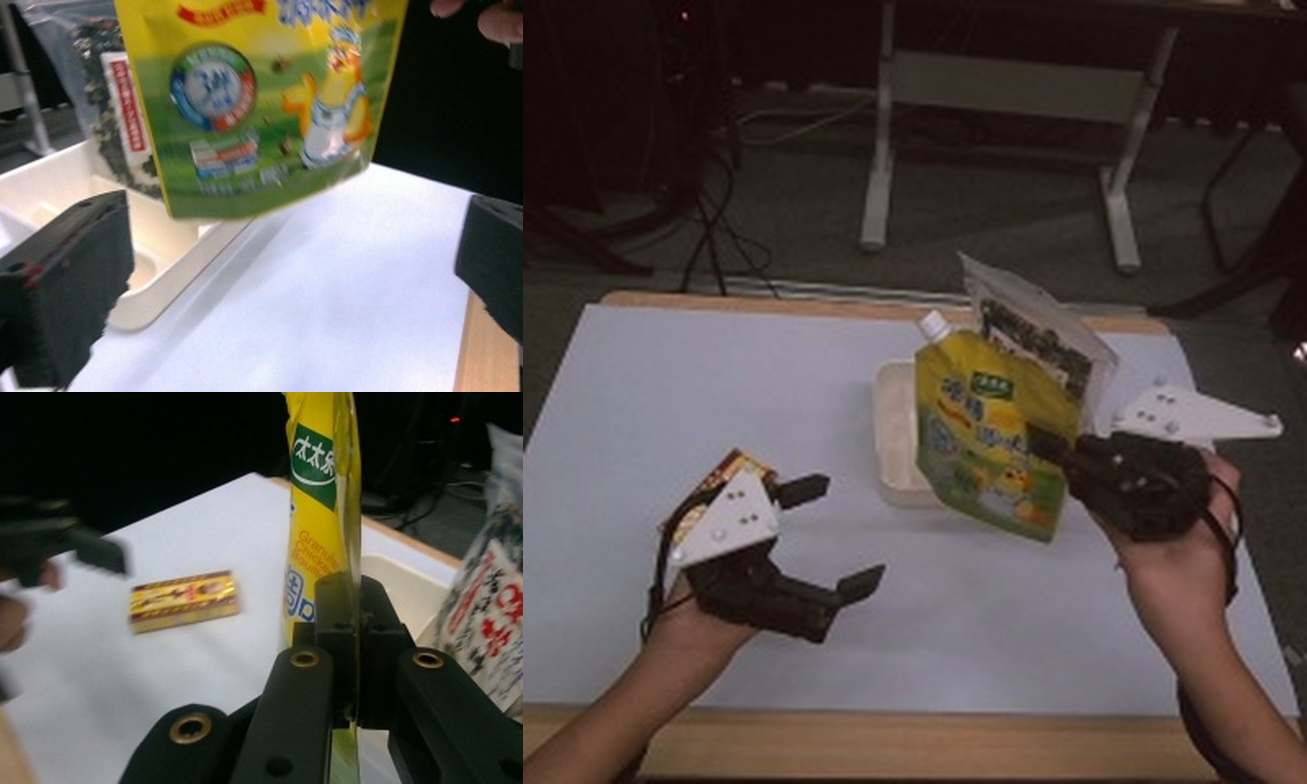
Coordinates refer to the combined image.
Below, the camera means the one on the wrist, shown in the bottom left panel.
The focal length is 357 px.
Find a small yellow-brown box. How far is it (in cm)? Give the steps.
Position in the image: (185, 598)
Edges: (129, 611), (237, 590)
Size in pixels = sqrt((237 - 129)^2 + (611 - 590)^2) = 110 px
Real size ≈ 12.3 cm
Distance from the camera = focal length * real size / size in pixels = 357 * 12.3 / 110 = 39.9 cm
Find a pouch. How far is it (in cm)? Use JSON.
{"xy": [319, 499], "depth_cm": 10.5}
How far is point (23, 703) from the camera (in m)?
0.34
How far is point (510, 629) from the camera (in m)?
0.22
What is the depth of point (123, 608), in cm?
43.8
